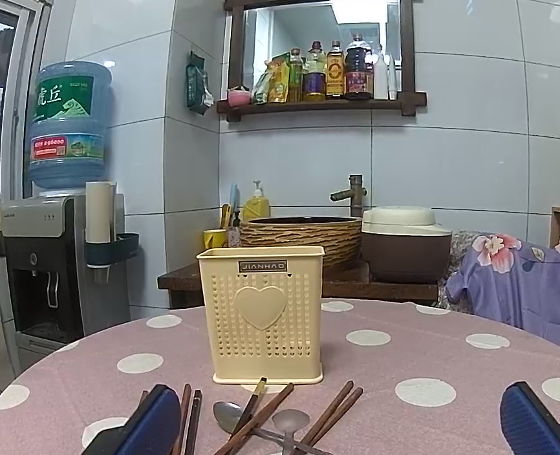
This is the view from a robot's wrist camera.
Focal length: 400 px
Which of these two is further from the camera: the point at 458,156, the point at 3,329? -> point at 458,156
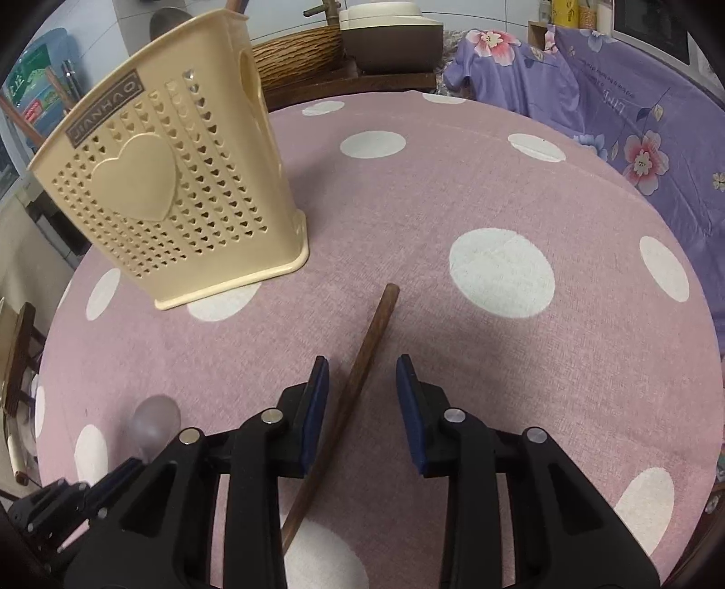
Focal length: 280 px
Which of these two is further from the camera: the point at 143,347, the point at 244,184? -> point at 143,347
